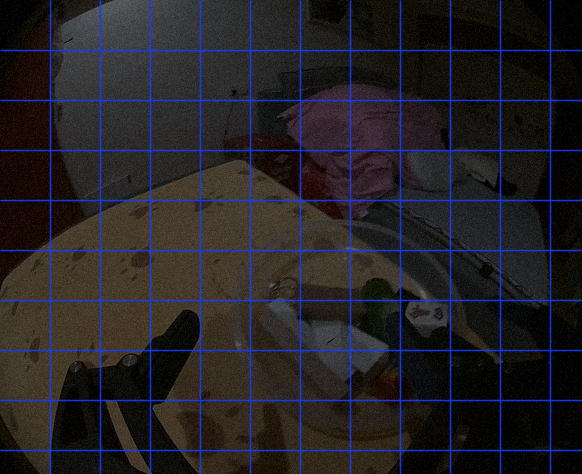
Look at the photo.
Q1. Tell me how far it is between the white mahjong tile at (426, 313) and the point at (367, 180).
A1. Just about 41.1 in.

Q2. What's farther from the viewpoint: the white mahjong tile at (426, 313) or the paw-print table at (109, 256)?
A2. The more distant is the paw-print table.

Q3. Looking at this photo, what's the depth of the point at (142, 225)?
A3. I'd estimate 12.5 in.

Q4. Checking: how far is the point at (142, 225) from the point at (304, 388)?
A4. I'd say 13.5 in.

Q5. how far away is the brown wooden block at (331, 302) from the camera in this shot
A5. Close to 7.2 in.

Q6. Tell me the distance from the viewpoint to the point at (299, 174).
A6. Estimated at 58.2 in.

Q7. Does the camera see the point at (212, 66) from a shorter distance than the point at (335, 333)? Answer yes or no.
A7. no

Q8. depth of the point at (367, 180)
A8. It's about 42.6 in away.

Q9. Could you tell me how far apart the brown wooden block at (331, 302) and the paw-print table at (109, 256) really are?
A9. Looks like 13.0 in.

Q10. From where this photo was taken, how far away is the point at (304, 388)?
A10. I'd estimate 6.3 in.

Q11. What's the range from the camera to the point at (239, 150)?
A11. It's 54.8 in away.

